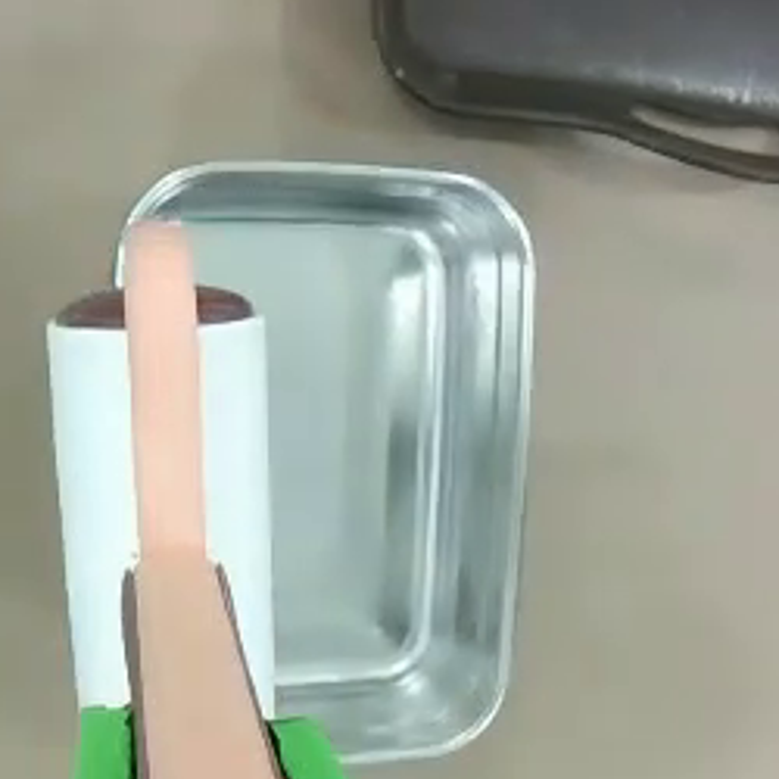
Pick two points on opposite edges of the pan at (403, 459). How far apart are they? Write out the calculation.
Real size ≈ 18.5 cm
Edges: (311, 163), (482, 726)
Apparent size = √((482 − 311)² + (726 − 163)²) = 588 px
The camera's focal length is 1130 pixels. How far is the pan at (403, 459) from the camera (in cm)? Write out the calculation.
Distance = focal length × real size ÷ apparent size = 1130 × 18.5 ÷ 588 = 35.6 cm
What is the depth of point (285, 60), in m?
0.363
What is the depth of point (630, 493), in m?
0.415
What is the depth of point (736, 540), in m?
0.428
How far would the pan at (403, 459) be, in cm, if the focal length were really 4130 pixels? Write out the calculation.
Distance = focal length × real size ÷ apparent size = 4130 × 18.5 ÷ 588 = 129.9 cm
